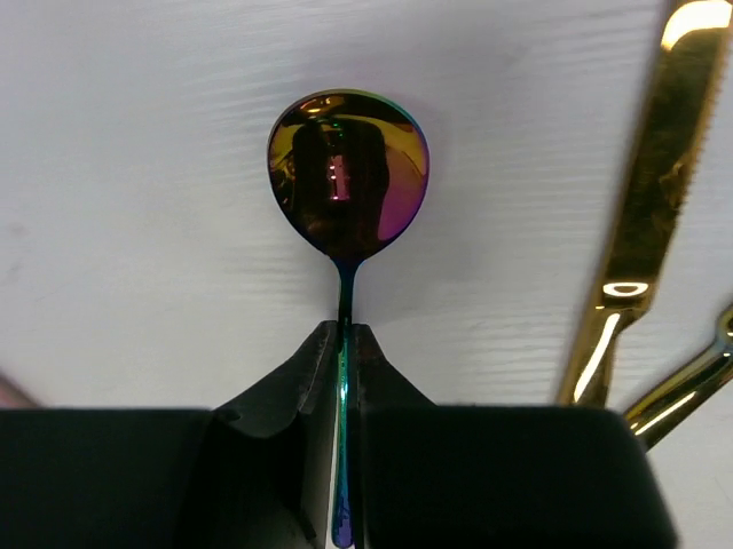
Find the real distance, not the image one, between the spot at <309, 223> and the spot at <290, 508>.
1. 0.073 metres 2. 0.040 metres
1
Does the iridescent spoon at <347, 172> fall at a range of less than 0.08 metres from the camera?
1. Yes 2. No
2
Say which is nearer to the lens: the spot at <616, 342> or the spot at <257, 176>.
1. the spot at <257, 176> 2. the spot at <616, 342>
1
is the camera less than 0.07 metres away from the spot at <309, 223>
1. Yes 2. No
2
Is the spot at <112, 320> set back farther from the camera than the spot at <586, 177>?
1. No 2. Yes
2
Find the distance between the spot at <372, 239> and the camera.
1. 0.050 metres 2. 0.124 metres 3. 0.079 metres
2
